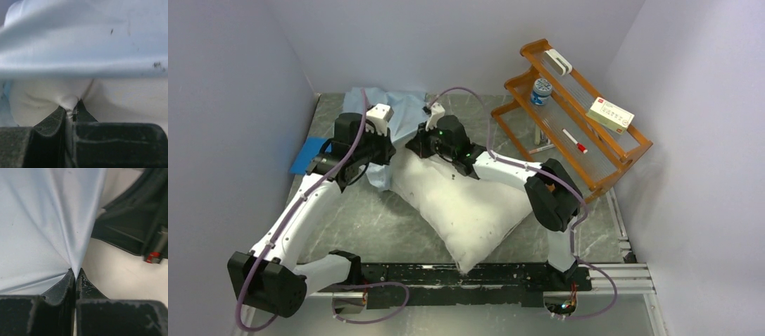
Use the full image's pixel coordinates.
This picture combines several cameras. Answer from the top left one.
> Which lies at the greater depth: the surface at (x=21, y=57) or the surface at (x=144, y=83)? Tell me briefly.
The surface at (x=144, y=83).
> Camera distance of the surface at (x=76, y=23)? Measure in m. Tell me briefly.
Depth: 0.114 metres.
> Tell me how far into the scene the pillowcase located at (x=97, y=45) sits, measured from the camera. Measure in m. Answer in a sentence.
Its depth is about 0.114 metres.
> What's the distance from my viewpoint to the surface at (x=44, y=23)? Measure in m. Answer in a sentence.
The surface at (x=44, y=23) sits about 0.110 metres away.
